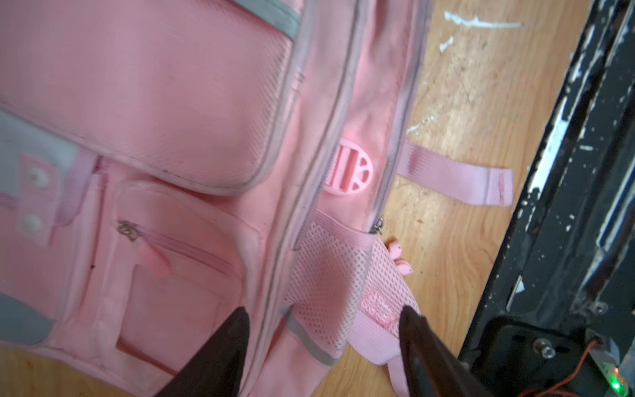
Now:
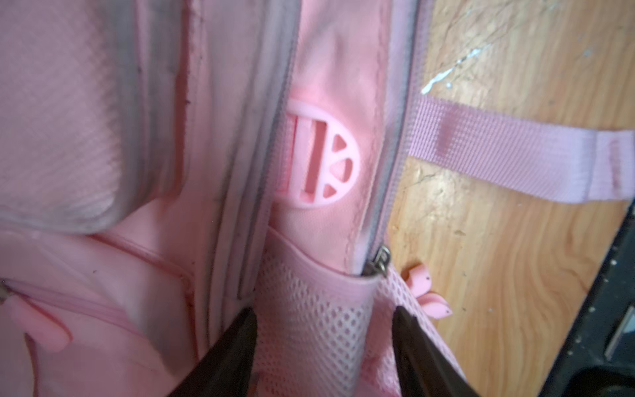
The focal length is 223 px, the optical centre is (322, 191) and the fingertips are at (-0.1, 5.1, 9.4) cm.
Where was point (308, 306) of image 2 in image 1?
[340, 250]
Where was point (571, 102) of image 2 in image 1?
[481, 150]
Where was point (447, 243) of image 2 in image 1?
[413, 228]
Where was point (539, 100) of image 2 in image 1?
[465, 147]
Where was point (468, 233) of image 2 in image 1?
[425, 222]
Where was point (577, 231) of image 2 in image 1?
[487, 224]
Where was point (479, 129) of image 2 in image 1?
[430, 161]
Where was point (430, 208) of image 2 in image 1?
[403, 204]
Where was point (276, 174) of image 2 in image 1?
[328, 176]
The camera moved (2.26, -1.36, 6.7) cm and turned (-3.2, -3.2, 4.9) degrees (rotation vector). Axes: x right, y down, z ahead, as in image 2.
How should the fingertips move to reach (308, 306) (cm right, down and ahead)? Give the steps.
Match in image 1: (340, 250)
Lens distortion: small
Corrected for the turn = (340, 250) rotated by (3.2, 3.2, -4.9) degrees = (357, 235)
Disparity in y = 235 - 306 = -71 px
Pixels from centre = 235 - 191 = 44 px
Depth = (focal length · move down - pixels from centre · move ahead) / disparity = (223 · (-1.36) - 44 · 6.7) / (-71) = (-303.28 - 294.8) / (-71) = -598.08 / (-71) = 8.4 cm
Right of the camera ≈ -0.5 cm
Down from the camera ≈ 4.1 cm
Offset = (right, down, depth) - fingertips = (-0.5, 4.1, 8.4) - (-0.1, 5.1, 9.4) = (-0.4, -1.0, -1.0) cm
Would closing now pinch that exact spot? maybe
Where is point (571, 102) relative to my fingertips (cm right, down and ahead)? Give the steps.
Match in image 1: (481, 150)
Lens distortion: small
Corrected for the turn = (481, 150) rotated by (3.2, 3.2, -4.9) degrees = (498, 120)
Disparity in x = 498 - 571 = -73 px
Pixels from centre = 498 - 322 = 176 px
Depth = (focal length · move right - pixels from centre · move ahead) / disparity = (223 · 2.26 - 176 · 6.7) / (-73) = (503.98 - 1179.2) / (-73) = -675.22 / (-73) = 9.2 cm
Right of the camera ≈ 10.3 cm
Down from the camera ≈ -3.5 cm
Offset = (right, down, depth) - fingertips = (10.3, -3.5, 9.2) - (-0.1, 5.1, 9.4) = (10.4, -8.6, -0.2) cm
Would closing now pinch that exact spot? no
